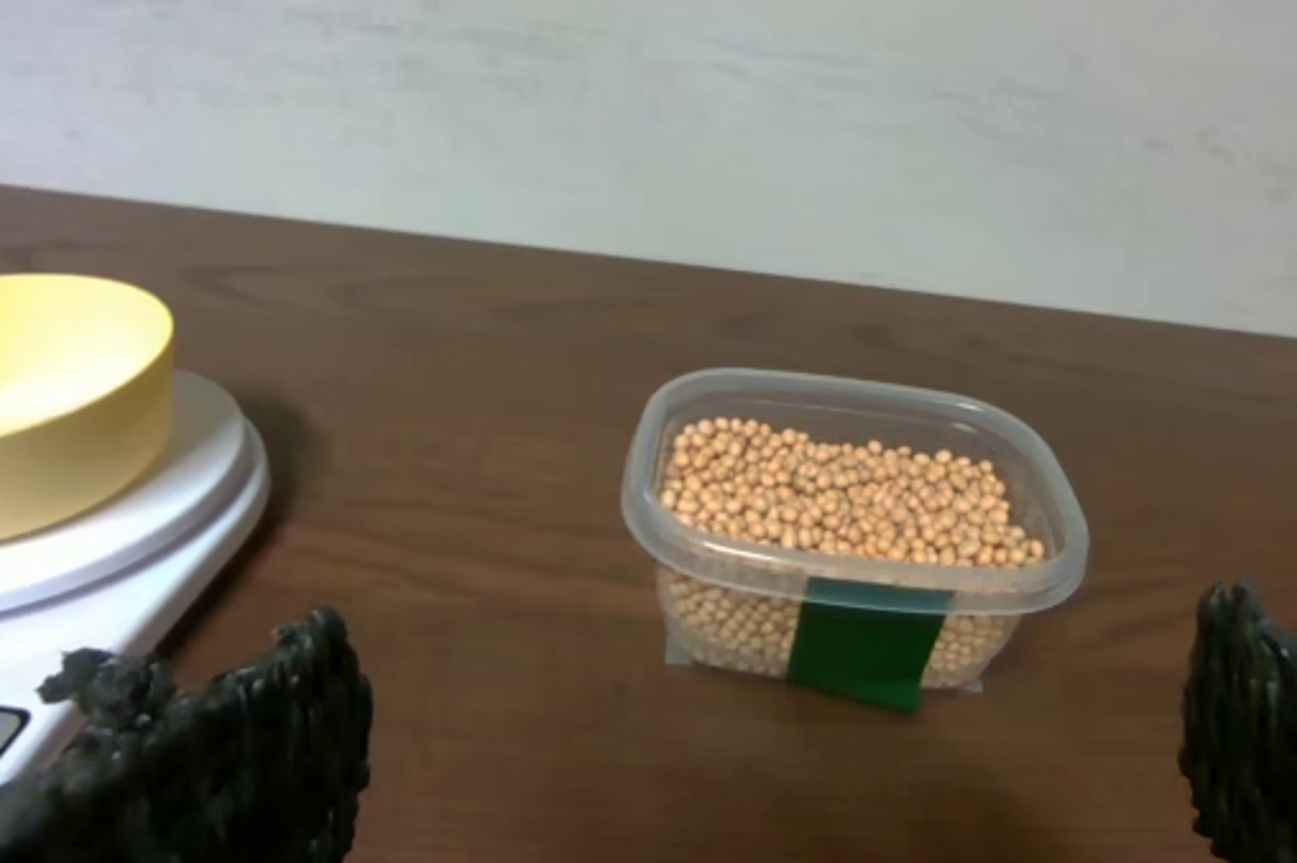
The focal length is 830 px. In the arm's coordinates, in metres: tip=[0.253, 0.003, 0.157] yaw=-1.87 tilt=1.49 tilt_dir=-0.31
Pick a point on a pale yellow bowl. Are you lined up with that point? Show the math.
Pale yellow bowl: pixel (59, 338)
Spot straight below the gripper: below the picture
Gap right in the picture: about -0.263 m
Gap up in the picture: about 0.219 m
Picture right, in the arm's axes = (cos(yaw), sin(yaw)) = (cos(-1.87), sin(-1.87)) = (-0.295, -0.956)
Picture up, in the arm's axes = (-sin(yaw), cos(yaw)) = (0.956, -0.295)
Move = gap right * picture right + gap up * picture up = -0.263 * (-0.295, -0.956) + 0.219 * (0.956, -0.295) = (0.287, 0.187) m
Target = tip + move = (0.253, 0.003) + (0.287, 0.187) = (0.540, 0.190) m
Distance to move = sqrt(0.287^2 + 0.187^2) = 0.343 m
Lined up (within 0.02 m)? 0.343 >= 0.02, so no
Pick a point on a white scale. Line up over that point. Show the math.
White scale: pixel (93, 583)
Spot straight below the gripper: below the picture
Gap right in the picture: about -0.207 m
Gap up in the picture: about 0.137 m
Picture right, in the arm's axes = (cos(yaw), sin(yaw)) = (cos(-1.87), sin(-1.87)) = (-0.295, -0.956)
Picture up, in the arm's axes = (-sin(yaw), cos(yaw)) = (0.956, -0.295)
Move = gap right * picture right + gap up * picture up = -0.207 * (-0.295, -0.956) + 0.137 * (0.956, -0.295) = (0.192, 0.157) m
Target = tip + move = (0.253, 0.003) + (0.192, 0.157) = (0.445, 0.160) m
Distance to move = sqrt(0.192^2 + 0.157^2) = 0.248 m
Lined up before the move (within 0.02 m)? 0.248 >= 0.02, so no
